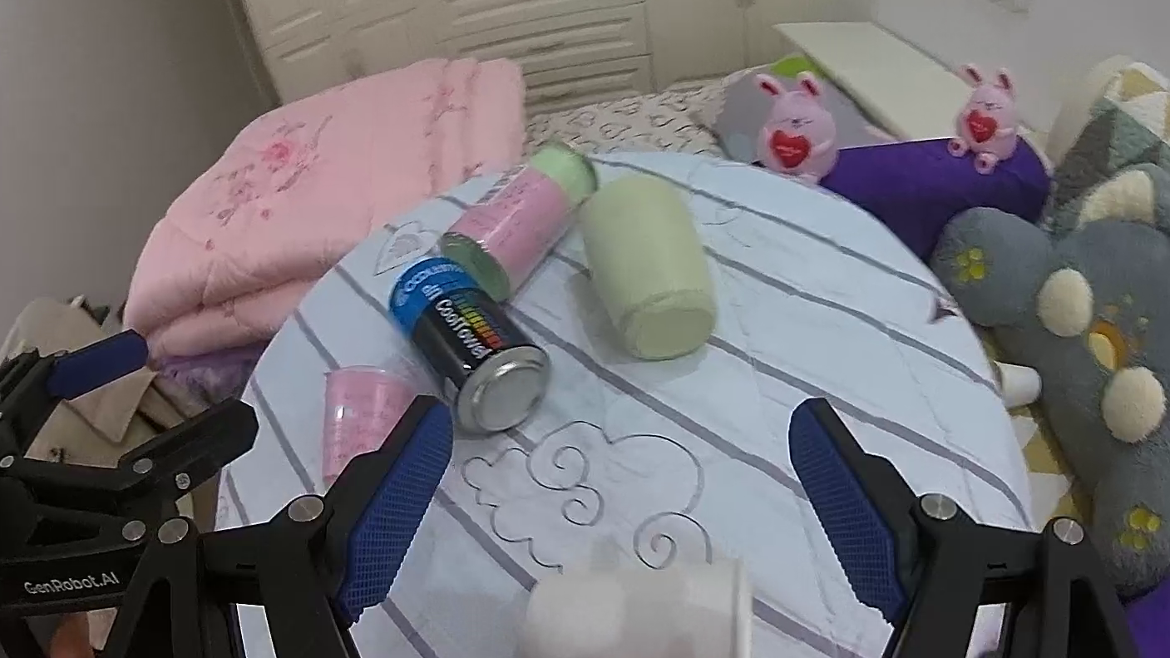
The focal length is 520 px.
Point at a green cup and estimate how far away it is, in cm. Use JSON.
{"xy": [644, 246], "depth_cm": 30.3}
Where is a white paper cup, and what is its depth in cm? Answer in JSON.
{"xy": [629, 633], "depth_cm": 15.2}
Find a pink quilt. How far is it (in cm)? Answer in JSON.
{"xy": [325, 167], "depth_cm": 96.7}
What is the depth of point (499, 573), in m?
0.224
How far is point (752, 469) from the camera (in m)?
0.252
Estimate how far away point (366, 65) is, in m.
1.756
